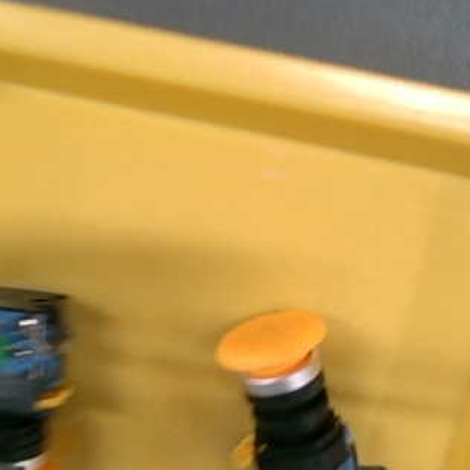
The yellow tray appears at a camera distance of 21.4 centimetres.
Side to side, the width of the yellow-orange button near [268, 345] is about 3.8 centimetres.
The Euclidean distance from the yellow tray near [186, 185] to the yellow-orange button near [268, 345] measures 6.7 centimetres.
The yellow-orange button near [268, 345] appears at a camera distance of 19.6 centimetres.
